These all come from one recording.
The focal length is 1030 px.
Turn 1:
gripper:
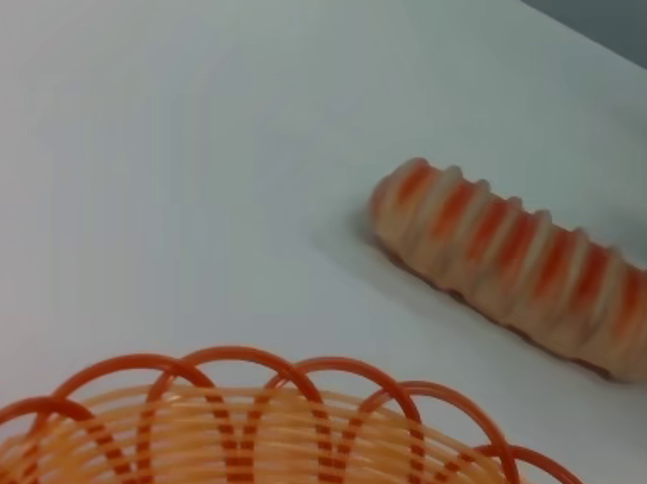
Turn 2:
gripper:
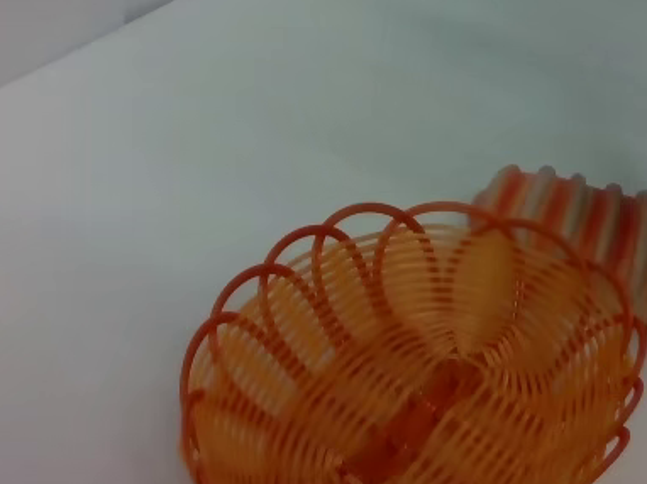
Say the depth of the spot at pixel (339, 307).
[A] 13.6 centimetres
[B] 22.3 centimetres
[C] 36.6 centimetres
[C] 36.6 centimetres
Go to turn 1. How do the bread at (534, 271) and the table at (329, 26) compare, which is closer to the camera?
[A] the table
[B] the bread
[B] the bread
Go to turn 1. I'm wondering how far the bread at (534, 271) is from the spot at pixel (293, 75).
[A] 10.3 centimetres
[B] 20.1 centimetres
[B] 20.1 centimetres
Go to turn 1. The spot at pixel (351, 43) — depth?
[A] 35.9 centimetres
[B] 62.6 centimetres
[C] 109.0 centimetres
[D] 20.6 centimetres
[B] 62.6 centimetres
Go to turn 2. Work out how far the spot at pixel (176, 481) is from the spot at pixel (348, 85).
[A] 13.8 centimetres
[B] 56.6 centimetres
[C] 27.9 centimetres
[C] 27.9 centimetres
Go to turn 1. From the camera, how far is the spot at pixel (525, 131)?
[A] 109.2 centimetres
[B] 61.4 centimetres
[B] 61.4 centimetres
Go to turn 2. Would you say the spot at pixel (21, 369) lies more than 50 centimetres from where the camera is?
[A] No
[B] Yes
[A] No
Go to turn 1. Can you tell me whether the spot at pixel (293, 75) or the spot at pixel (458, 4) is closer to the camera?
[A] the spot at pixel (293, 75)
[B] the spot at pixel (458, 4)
[A] the spot at pixel (293, 75)
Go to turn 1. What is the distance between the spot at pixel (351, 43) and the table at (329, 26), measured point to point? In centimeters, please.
2.2 centimetres.
